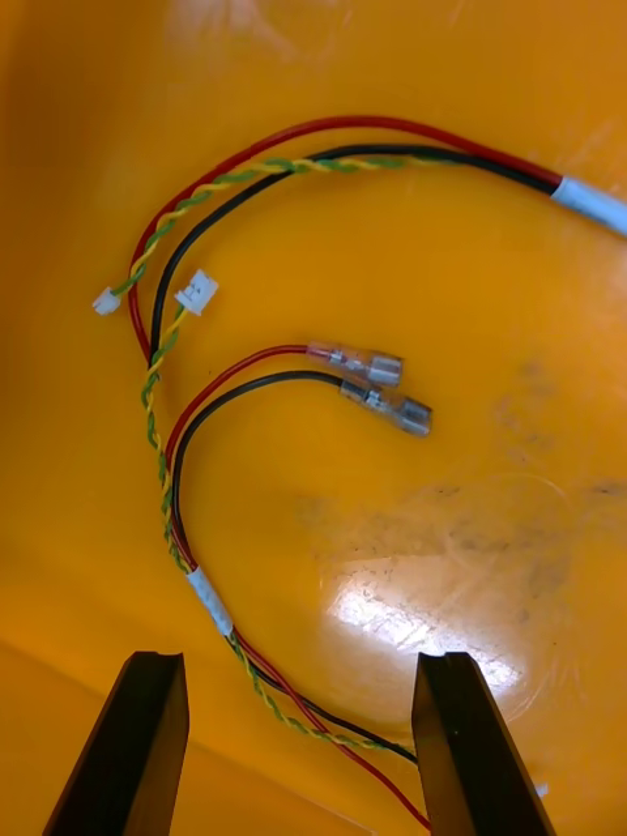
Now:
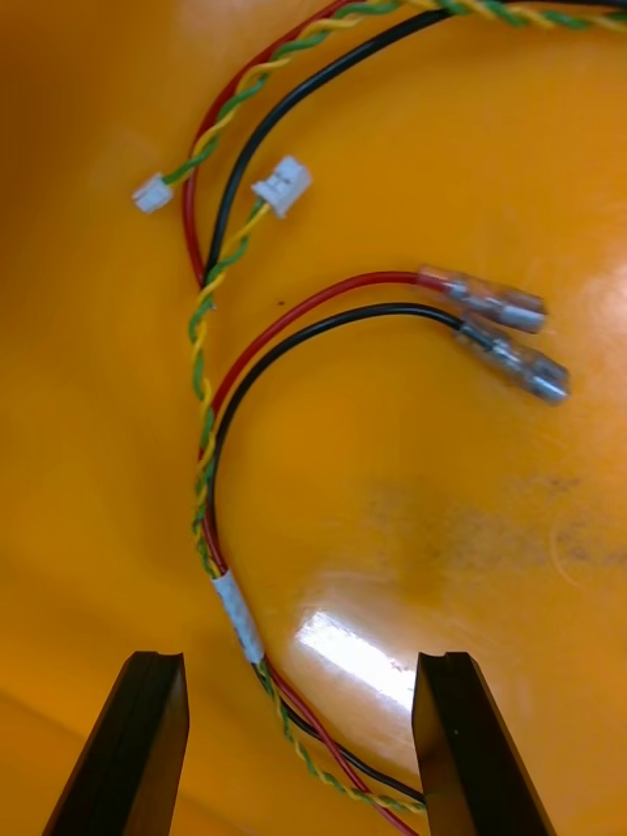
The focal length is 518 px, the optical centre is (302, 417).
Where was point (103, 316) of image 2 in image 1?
[82, 388]
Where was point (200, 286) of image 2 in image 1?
[148, 365]
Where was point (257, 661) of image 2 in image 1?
[228, 634]
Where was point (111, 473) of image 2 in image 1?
[103, 499]
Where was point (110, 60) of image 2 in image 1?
[64, 212]
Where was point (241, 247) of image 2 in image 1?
[173, 337]
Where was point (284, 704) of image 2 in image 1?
[252, 665]
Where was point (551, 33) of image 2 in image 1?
[379, 172]
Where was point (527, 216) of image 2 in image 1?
[383, 299]
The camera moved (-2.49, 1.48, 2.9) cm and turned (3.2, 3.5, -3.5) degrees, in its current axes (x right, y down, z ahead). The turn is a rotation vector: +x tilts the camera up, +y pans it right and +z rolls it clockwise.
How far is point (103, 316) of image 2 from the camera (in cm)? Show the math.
In image 1: (82, 388)
Lens distortion: small
Without the rotation = (82, 388) rotated by (-3.2, -3.5, 3.5) degrees = (46, 402)
Shift in y = 402 - 316 = 86 px
Pixels from centre = 402 - 417 = -15 px
Depth = (focal length * move down - pixels from centre * move ahead) / shift = (518 * 1.48 - (-15) * 2.9) / 86 = (766.64 - (-43.5)) / 86 = 810.14 / 86 = 9.4 cm
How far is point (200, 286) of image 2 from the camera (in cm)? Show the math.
In image 1: (148, 365)
Lens distortion: small
Without the rotation = (148, 365) rotated by (-3.2, -3.5, 3.5) degrees = (116, 383)
Shift in y = 383 - 286 = 97 px
Pixels from centre = 383 - 417 = -34 px
Depth = (focal length * move down - pixels from centre * move ahead) / shift = (518 * 1.48 - (-34) * 2.9) / 97 = (766.64 - (-98.6)) / 97 = 865.24 / 97 = 8.9 cm
